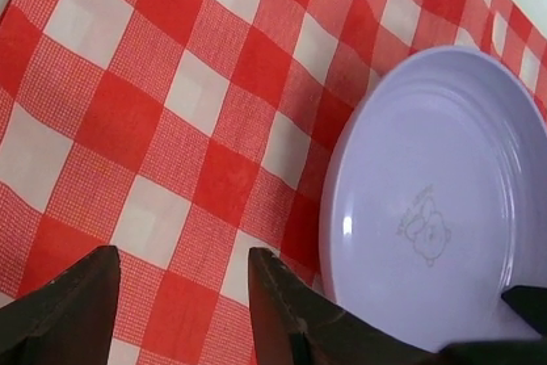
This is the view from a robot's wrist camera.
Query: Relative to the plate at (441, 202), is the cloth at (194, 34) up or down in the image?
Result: Up.
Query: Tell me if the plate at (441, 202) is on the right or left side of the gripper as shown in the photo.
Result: Right.
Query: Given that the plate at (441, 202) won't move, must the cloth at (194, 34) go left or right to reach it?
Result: Right.
